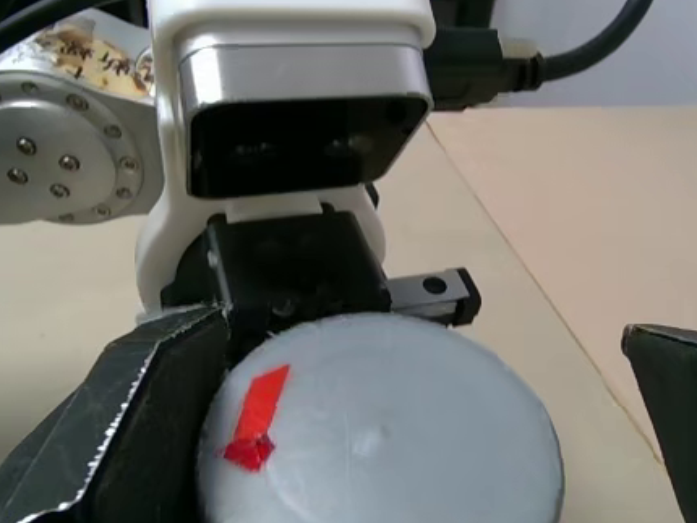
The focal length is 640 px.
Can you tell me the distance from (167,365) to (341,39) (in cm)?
6.2

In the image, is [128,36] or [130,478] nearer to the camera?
[130,478]

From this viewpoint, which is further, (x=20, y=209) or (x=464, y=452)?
(x=20, y=209)

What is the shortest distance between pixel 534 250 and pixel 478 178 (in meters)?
0.109

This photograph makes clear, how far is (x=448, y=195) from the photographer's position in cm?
54.1

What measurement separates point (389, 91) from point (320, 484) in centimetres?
6.4

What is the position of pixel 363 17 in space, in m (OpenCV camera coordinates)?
(0.003, -0.040, 0.106)

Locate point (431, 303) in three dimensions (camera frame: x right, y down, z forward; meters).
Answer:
(0.020, 0.010, 0.155)

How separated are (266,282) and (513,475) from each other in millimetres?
71

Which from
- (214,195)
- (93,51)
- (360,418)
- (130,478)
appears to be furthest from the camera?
(93,51)

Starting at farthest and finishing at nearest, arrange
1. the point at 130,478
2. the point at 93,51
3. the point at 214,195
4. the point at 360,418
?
the point at 93,51 > the point at 214,195 > the point at 360,418 > the point at 130,478

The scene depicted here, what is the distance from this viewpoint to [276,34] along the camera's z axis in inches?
4.11

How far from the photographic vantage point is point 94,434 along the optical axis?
0.207 feet

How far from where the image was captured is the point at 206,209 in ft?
0.488

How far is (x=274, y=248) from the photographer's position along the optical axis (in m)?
0.144

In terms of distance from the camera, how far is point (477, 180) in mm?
564

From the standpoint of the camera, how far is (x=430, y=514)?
7.6 cm

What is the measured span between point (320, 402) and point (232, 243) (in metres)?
0.063

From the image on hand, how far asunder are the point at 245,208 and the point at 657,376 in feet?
0.305

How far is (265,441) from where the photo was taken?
0.084m

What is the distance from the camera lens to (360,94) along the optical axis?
106mm

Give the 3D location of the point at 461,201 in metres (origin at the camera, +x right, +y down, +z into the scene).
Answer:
(0.095, -0.050, 0.533)

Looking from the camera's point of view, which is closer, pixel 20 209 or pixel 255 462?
pixel 255 462
